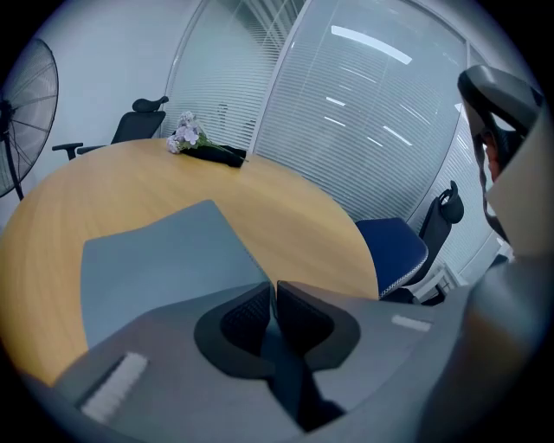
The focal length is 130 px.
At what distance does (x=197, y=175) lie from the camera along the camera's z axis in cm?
28.2

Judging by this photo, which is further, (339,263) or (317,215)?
(317,215)

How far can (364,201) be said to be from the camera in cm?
68.2

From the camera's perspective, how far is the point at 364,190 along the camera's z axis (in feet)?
2.163

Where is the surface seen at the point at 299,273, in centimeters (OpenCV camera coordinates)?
(3.3, 7.0, 15.6)

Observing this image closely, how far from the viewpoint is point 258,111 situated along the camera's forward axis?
64.7cm

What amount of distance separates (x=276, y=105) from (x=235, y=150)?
1.357ft

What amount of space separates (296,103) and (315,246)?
77.9 centimetres

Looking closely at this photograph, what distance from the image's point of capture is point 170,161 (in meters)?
0.300

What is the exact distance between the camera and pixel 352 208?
72.4cm

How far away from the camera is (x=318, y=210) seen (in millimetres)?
349

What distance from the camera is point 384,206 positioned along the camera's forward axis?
25.42 inches

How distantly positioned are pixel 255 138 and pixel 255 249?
774mm

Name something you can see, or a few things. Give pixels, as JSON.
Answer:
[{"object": "notebook", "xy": [156, 259]}]

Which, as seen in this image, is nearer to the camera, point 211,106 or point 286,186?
point 286,186

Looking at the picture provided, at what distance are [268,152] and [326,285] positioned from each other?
78.4 centimetres

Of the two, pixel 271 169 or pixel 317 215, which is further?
pixel 271 169

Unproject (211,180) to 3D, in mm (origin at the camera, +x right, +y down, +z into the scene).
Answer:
(-144, -90, 283)
